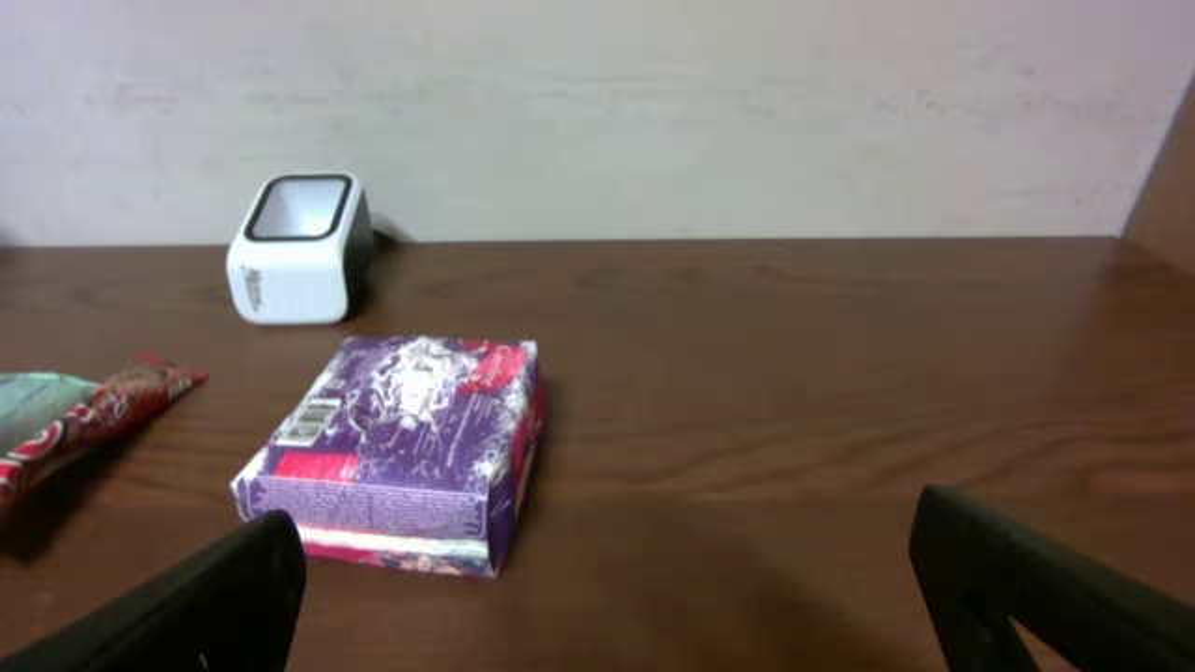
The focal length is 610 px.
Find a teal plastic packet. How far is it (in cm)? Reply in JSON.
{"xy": [40, 394], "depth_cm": 34.6}
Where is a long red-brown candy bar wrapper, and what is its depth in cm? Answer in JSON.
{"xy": [135, 394], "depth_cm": 35.9}
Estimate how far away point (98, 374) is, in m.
0.418
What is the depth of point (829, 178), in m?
0.573
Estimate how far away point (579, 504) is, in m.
0.313
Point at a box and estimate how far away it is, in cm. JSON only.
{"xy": [393, 465], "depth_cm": 26.0}
